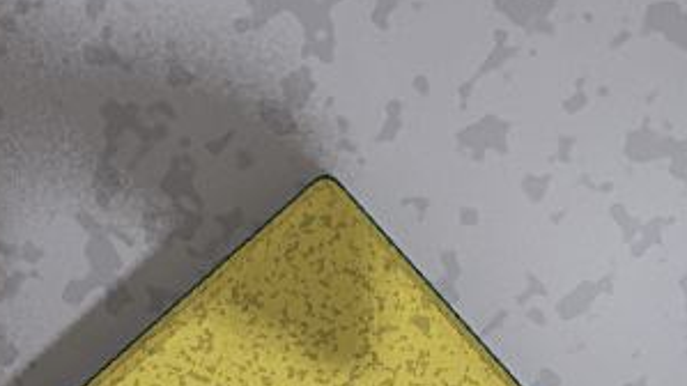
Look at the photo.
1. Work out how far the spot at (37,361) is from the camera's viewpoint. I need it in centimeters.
17.6
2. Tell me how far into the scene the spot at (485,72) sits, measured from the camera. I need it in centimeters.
16.6
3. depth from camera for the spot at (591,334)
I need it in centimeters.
17.5
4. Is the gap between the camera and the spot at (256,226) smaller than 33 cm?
Yes
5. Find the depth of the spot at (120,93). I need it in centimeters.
16.6
